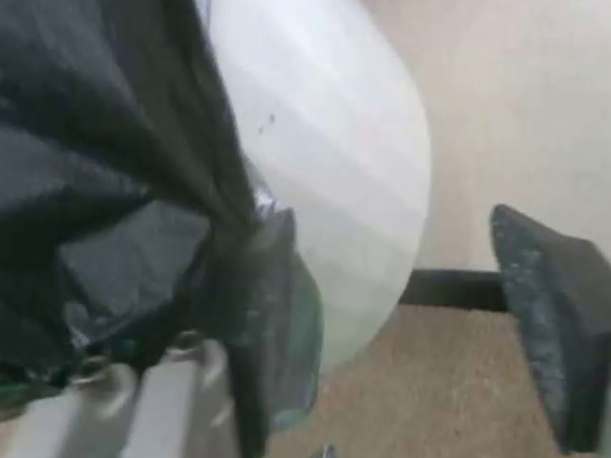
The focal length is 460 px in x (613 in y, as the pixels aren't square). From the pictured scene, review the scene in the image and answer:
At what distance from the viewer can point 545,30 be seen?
1.271ft

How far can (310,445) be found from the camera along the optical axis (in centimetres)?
61.2

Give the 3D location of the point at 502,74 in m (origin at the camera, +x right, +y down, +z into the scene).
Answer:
(0.193, -0.114, 0.425)

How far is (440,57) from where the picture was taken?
440 mm

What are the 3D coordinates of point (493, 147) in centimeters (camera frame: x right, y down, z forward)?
(20.3, -6.6, 47.0)

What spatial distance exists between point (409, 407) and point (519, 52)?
358 mm

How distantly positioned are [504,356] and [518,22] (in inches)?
13.25

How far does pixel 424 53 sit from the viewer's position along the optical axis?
44.5 centimetres

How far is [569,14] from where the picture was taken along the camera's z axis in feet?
1.224

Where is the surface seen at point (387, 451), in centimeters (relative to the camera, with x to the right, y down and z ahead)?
(10.5, 21.3, 56.6)

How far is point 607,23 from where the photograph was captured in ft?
1.190

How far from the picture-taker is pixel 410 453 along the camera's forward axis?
21.84 inches

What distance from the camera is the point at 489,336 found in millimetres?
602

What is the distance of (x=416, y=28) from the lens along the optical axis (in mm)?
435
